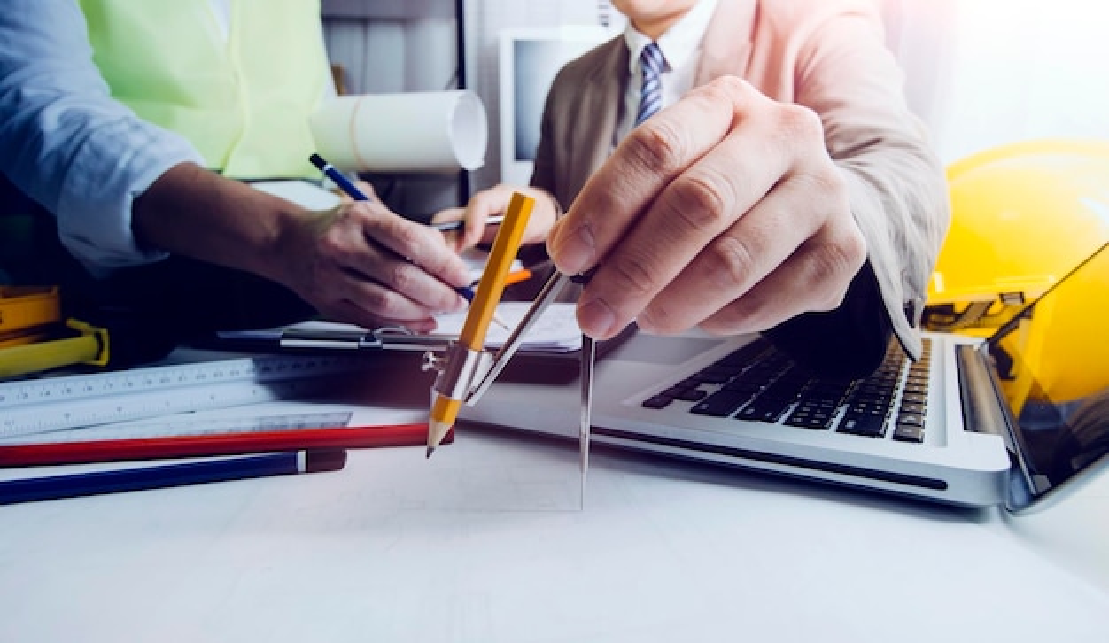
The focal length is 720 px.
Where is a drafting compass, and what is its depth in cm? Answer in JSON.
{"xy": [488, 367], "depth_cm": 30.4}
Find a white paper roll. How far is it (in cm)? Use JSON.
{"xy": [403, 131], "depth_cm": 82.7}
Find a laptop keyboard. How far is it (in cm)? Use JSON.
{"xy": [810, 395], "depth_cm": 39.8}
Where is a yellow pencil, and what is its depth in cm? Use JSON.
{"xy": [480, 312], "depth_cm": 28.9}
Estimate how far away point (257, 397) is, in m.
0.463
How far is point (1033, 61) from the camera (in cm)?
72.8
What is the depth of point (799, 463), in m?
0.332
